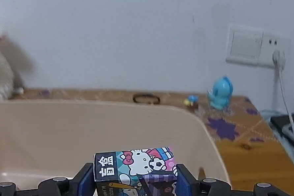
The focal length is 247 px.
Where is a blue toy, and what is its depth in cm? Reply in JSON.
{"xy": [220, 92], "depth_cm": 50.9}
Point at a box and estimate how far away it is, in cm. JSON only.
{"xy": [135, 176], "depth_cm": 12.1}
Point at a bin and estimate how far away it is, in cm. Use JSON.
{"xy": [78, 119], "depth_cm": 28.1}
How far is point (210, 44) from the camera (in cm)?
53.7
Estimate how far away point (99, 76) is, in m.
0.579
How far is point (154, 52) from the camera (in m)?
0.549
